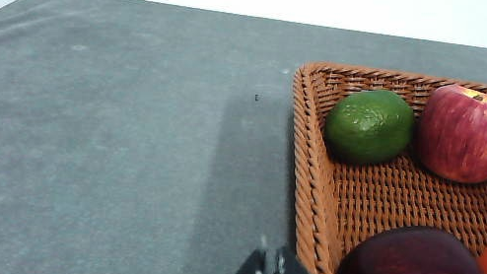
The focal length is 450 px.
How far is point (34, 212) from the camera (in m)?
0.29
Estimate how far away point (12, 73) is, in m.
0.45
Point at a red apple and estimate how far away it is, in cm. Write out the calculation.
Position in the image: (467, 129)
Edges: (454, 179), (478, 92)
Apparent size = √((478 − 454)² + (179 − 92)²) = 90 px
True size ≈ 6.8 cm
Distance from the camera = focal length × true size ÷ apparent size = 450 × 6.8 ÷ 90 = 34.0 cm
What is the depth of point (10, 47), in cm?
50.0
